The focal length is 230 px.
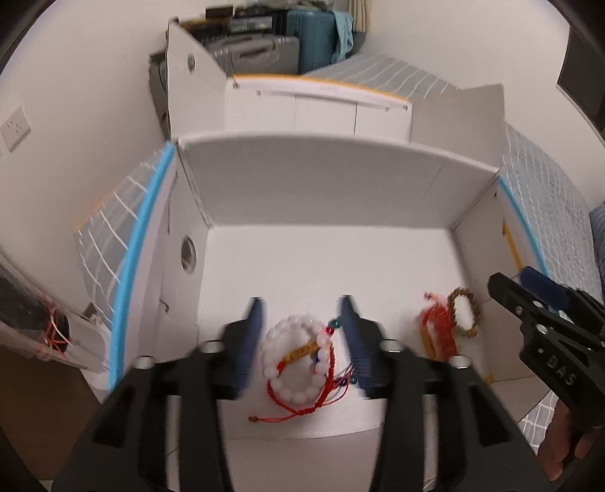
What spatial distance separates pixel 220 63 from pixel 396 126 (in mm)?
436

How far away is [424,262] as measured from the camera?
255 millimetres

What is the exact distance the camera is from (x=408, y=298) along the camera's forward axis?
23.0 centimetres

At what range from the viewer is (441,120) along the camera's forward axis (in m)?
0.282

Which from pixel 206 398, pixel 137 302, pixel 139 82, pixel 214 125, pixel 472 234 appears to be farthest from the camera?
pixel 139 82

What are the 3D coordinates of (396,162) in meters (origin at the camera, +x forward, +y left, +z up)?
(0.187, -0.086, 0.078)

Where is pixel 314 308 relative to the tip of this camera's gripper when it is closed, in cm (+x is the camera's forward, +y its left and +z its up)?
(8.9, -1.4, -2.2)

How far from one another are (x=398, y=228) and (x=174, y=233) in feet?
0.823

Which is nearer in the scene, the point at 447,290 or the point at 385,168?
the point at 385,168

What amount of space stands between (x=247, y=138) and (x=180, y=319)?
5.95 inches

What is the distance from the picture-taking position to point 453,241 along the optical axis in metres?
0.276

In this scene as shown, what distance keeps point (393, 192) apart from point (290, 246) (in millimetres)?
123

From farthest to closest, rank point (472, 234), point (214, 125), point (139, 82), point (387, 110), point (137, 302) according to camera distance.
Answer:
point (139, 82) → point (387, 110) → point (214, 125) → point (472, 234) → point (137, 302)

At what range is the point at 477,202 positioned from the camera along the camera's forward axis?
0.750ft

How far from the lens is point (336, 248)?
25.5cm

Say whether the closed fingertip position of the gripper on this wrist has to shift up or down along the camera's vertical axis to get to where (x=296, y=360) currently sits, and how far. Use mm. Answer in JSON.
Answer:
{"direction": "down", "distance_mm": 65}

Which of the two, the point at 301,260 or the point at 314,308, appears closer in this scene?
the point at 314,308

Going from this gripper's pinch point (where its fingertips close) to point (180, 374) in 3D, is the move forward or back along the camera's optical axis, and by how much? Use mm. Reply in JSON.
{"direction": "back", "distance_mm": 71}

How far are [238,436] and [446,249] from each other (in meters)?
0.322

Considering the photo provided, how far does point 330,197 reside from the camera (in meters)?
0.227

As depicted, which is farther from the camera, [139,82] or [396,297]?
[139,82]

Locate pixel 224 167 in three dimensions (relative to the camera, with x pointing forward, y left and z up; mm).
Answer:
(181, 64, 68)

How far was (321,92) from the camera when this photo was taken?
1.092ft

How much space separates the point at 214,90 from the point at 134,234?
24.8 centimetres

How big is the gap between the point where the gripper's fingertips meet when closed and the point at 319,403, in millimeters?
104

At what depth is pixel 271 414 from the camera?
0.165 metres

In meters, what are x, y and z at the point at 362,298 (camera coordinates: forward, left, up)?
(0.227, -0.062, -0.050)
